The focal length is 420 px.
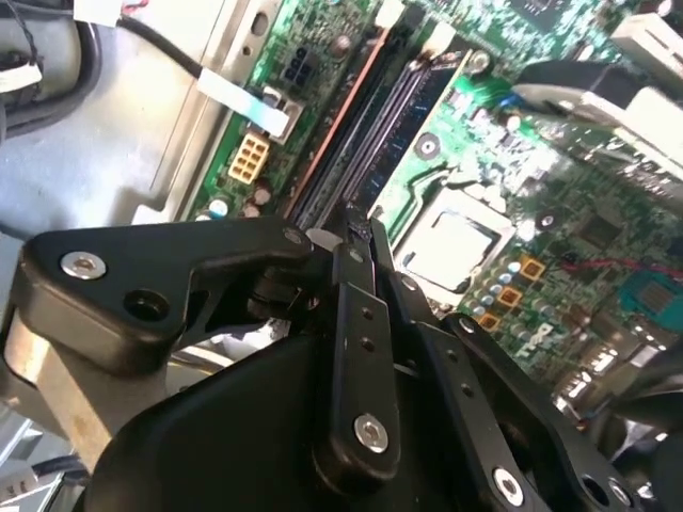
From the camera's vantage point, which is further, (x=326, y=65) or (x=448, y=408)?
(x=326, y=65)

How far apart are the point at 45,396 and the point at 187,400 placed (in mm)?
28

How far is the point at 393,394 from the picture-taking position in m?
0.075

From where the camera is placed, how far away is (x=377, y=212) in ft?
0.647

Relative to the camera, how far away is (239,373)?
72mm

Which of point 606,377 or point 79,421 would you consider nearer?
point 79,421

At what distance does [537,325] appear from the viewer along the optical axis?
24.1 cm

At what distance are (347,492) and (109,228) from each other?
2.55 inches

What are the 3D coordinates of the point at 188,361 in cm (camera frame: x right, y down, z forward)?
(-8.3, 5.8, 22.8)

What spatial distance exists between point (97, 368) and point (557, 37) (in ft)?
0.655

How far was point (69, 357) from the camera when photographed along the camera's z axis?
67 mm

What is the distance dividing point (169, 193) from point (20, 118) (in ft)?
0.205

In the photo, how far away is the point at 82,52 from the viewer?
16.8cm

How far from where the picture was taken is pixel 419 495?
0.214ft

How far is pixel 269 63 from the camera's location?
0.167m

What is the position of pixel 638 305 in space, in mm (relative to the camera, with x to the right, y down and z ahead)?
(161, 27, 226)

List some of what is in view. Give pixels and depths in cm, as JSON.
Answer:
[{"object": "ram", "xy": [338, 126], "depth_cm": 17.1}]

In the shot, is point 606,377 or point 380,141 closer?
point 380,141
